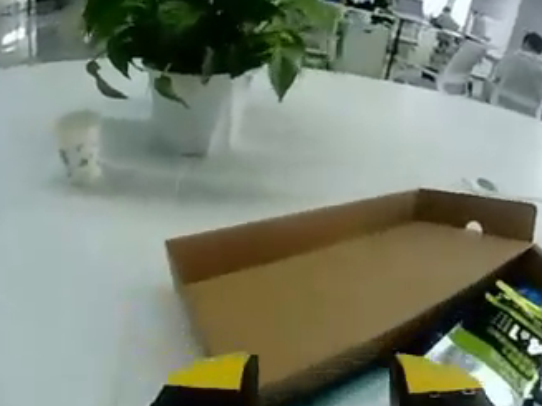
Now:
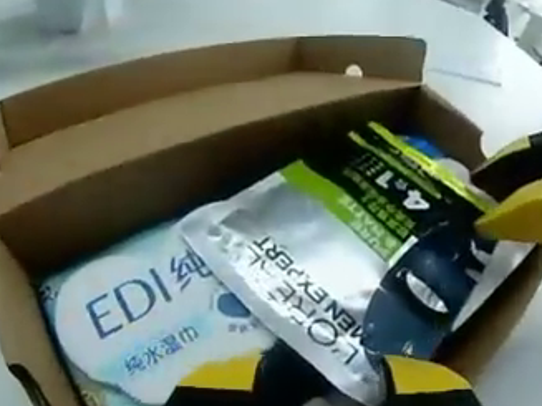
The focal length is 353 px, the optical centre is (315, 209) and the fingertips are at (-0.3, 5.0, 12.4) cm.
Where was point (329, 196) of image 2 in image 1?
[483, 352]
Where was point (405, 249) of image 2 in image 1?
[531, 385]
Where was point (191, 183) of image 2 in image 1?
[386, 345]
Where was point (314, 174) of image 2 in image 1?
[470, 335]
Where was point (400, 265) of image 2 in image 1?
[529, 397]
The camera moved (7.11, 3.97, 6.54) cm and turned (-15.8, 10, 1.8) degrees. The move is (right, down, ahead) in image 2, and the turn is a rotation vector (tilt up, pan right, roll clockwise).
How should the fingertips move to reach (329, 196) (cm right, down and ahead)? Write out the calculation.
In image 1: (483, 352)
Lens distortion: too large to triangulate
Estimated depth: about 18.0 cm
Right of the camera = (x - centre x) * depth / focal length = (329 - 315) * 18.0 / 353 = 0.7 cm
Down from the camera = (y - centre y) * depth / focal length = (196 - 209) * 18.0 / 353 = -0.7 cm
From the fingertips = (right, down, depth) - fingertips = (0.7, -0.7, 18.0) - (-0.3, 5.0, 12.4) = (1.0, -5.7, 5.6) cm
Is that point where the fingertips would close? no
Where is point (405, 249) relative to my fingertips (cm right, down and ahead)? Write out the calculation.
In image 1: (531, 385)
Lens distortion: too large to triangulate
Estimated depth: about 17.1 cm
Right of the camera: about 4.5 cm
Down from the camera: about 2.0 cm
From the fingertips = (right, down, depth) - fingertips = (4.5, 2.0, 17.1) - (-0.3, 5.0, 12.4) = (4.8, -3.0, 4.7) cm
Is that point where the fingertips would close? no
